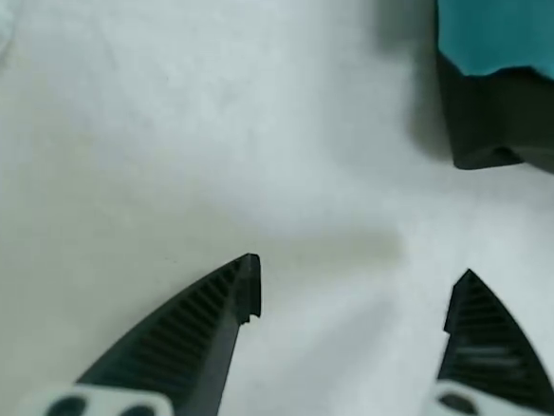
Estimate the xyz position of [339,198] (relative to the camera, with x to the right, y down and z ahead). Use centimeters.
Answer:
(2.1, -0.3, 14.1)

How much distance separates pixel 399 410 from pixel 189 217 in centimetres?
9.5

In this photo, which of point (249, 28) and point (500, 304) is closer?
point (500, 304)

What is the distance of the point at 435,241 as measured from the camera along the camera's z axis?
143mm

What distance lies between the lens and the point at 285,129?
140mm

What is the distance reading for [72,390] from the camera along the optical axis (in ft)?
0.251

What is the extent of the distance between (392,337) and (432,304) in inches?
0.69

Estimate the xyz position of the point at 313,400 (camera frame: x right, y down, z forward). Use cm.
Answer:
(1.2, 6.3, 14.0)

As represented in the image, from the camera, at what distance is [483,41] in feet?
0.357

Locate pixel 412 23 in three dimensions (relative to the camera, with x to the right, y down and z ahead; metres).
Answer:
(0.045, -0.062, 0.143)

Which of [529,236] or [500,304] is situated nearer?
[500,304]

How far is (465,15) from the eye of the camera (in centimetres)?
11.3

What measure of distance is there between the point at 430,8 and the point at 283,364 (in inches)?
5.03

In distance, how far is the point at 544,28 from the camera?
0.100m

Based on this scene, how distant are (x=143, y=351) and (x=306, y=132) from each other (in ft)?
0.274

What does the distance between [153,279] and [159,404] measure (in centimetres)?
6.7

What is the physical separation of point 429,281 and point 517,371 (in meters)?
0.059

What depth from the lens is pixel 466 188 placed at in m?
0.144

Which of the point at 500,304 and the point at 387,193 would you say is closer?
the point at 500,304

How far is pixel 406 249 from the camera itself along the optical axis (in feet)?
0.468

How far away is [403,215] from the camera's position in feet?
0.468
